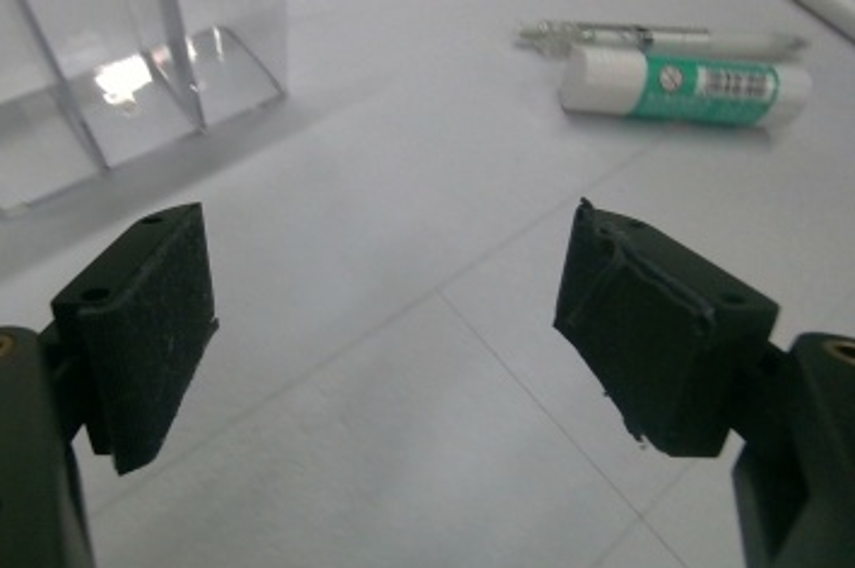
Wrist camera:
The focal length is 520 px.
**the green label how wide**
2.4 centimetres.

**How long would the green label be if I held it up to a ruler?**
5.6 centimetres.

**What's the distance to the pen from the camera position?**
25.4 centimetres.

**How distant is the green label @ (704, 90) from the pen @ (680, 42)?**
5.7 centimetres.

